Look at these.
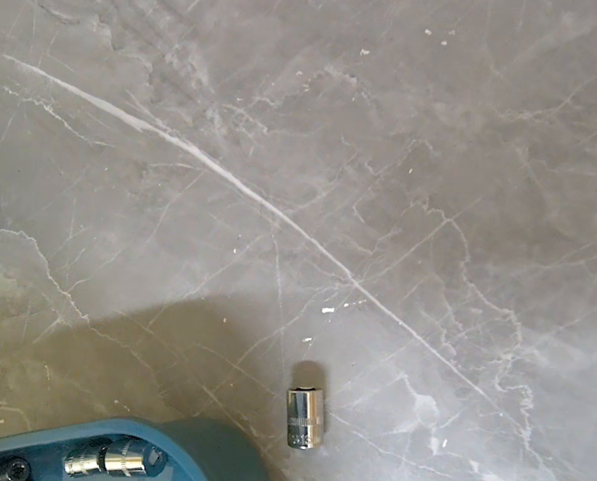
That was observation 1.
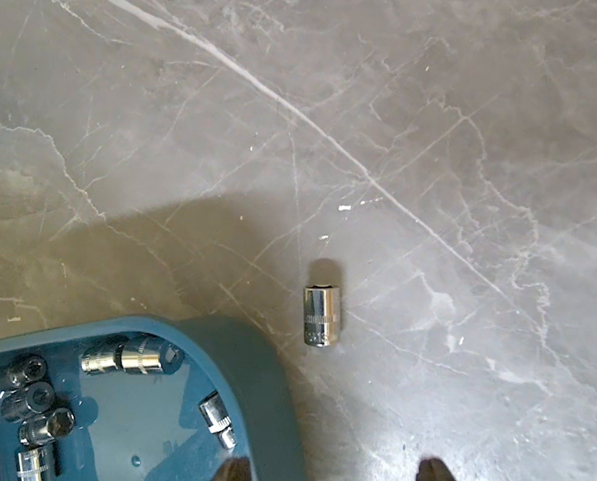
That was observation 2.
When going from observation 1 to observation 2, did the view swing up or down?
Down

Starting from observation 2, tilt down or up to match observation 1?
Up

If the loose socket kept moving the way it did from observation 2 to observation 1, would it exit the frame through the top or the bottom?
The bottom

